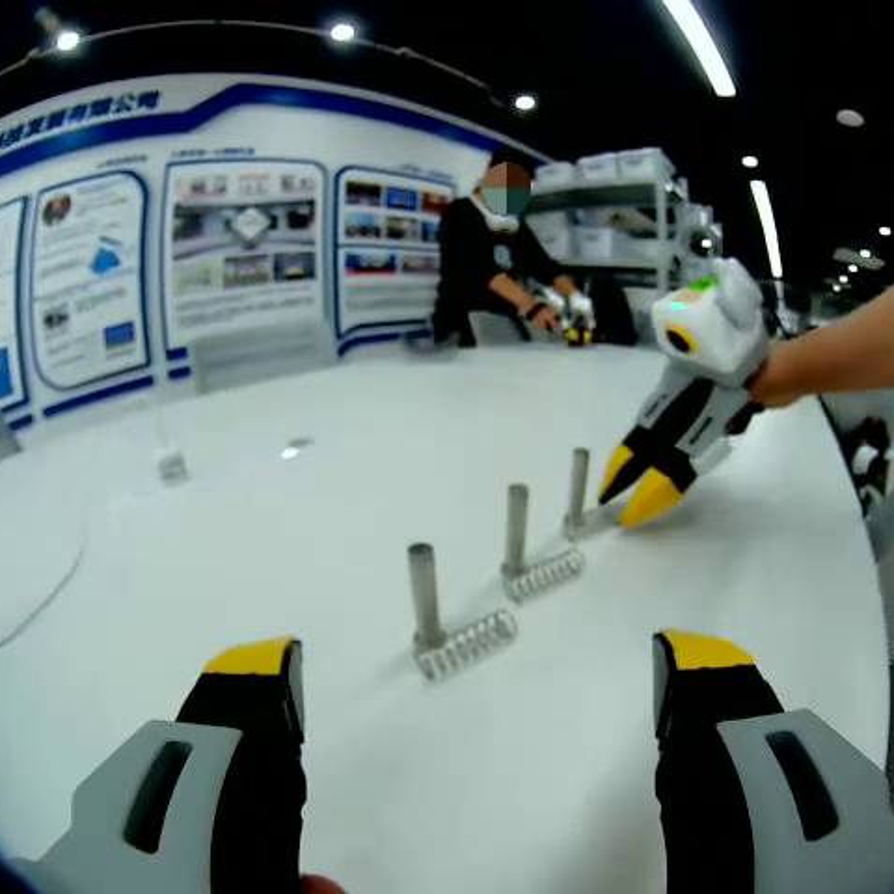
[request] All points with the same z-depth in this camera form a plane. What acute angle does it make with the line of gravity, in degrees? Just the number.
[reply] 21
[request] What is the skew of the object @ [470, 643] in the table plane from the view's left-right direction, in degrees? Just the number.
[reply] 33
